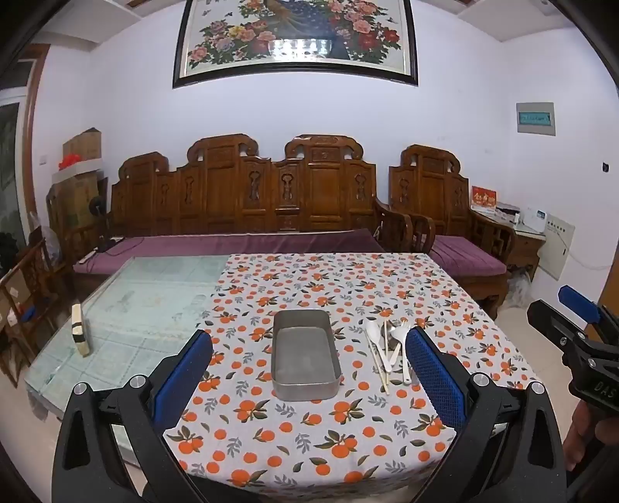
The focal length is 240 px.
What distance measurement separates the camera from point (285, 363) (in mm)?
453

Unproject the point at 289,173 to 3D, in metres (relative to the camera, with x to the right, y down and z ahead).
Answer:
(-0.128, -0.593, 1.484)

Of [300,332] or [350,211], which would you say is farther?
[350,211]

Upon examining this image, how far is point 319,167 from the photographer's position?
148.0cm

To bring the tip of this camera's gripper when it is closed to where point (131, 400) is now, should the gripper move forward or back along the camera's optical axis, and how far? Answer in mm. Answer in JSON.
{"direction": "back", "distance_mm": 79}

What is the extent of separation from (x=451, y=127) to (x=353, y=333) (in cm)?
178.0

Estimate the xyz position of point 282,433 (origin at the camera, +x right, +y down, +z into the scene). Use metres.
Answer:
(-0.042, 0.275, 0.313)

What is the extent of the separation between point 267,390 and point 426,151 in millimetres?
1749

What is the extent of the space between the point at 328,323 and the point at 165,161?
5.522 ft

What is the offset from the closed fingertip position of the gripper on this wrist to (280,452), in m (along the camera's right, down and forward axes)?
(-0.044, 0.256, 0.148)

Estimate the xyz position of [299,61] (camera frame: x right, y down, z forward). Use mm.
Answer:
(-67, -1375, 1189)

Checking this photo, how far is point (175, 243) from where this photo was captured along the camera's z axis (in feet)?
4.428

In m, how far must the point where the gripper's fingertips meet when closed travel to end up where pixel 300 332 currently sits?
0.426

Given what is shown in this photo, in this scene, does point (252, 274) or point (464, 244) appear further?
point (464, 244)

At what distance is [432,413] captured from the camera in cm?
32.6

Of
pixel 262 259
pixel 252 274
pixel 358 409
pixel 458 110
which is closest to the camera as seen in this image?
pixel 358 409

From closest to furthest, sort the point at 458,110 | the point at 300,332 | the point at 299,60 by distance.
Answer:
the point at 300,332 → the point at 299,60 → the point at 458,110

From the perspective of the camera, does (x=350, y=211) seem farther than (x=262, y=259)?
Yes

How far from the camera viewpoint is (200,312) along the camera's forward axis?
0.597 meters

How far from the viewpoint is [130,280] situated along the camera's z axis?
728 millimetres

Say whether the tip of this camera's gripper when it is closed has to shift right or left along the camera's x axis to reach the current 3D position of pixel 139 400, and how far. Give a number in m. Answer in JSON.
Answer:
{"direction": "left", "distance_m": 0.055}

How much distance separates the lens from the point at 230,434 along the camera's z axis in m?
0.300

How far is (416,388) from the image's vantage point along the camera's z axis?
385 millimetres

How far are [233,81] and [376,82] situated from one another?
997mm

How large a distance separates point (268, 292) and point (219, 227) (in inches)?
40.23

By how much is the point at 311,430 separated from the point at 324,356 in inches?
6.93

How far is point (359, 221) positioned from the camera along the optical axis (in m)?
1.548
